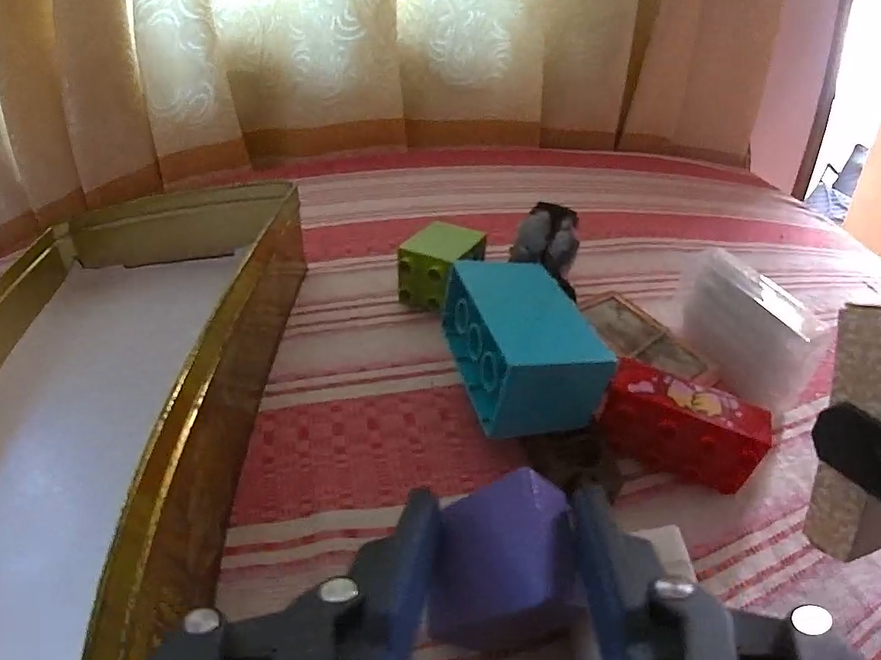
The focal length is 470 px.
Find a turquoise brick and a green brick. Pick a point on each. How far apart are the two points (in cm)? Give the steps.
Turquoise brick: at (536, 369), depth ~ 13.7 cm
Green brick: at (430, 252), depth ~ 21.1 cm
Offset across the image ~ 7.2 cm
Depth offset = 21.1 - 13.7 = 7.4 cm
Distance = sqrt(offset across the image**2 + depth offset**2) = sqrt(7.2**2 + 7.4**2) = 10.3 cm
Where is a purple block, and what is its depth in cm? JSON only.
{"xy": [506, 566], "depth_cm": 9.8}
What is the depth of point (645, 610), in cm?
7.4
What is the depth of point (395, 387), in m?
0.189
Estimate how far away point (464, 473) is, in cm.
16.2
